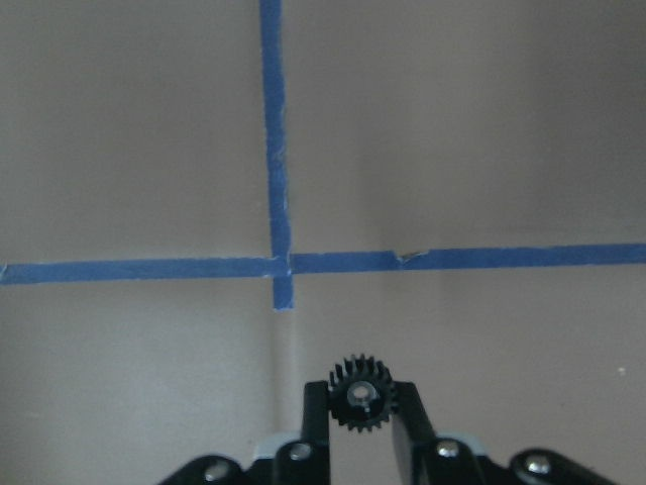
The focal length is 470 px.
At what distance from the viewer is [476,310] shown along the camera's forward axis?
0.744ft

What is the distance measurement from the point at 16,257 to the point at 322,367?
15.9cm

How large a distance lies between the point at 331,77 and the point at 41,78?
0.446 ft

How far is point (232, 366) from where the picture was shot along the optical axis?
0.231 meters

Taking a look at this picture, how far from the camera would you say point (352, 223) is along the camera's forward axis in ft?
0.731

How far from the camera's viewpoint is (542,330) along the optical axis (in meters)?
0.227

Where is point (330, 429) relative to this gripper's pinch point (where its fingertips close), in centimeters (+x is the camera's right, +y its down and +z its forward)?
(-1.0, 3.5, 7.4)

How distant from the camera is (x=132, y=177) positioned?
222 millimetres

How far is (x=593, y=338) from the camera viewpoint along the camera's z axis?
0.747 ft

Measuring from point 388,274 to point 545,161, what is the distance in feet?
0.299

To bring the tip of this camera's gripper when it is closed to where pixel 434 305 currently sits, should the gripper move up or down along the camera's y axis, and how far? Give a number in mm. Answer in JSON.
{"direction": "up", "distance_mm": 28}

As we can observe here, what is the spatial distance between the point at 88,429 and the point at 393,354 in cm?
15.9

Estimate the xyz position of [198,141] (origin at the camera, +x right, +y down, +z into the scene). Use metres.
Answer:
(-0.062, -0.046, 0.220)

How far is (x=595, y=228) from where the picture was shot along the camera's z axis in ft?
0.729

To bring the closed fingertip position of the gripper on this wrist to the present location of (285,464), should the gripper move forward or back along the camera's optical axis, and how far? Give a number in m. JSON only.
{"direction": "back", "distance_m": 0.051}

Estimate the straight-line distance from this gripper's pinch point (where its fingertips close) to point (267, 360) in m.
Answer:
0.082

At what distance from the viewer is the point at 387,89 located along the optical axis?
216 mm

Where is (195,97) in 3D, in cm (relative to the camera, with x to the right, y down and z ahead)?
(-6.2, -6.6, 21.8)

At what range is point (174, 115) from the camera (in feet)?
0.717

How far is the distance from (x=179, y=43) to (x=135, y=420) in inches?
7.27

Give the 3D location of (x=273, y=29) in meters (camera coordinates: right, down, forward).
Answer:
(-0.026, -0.096, 0.214)

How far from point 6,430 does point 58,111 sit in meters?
0.163
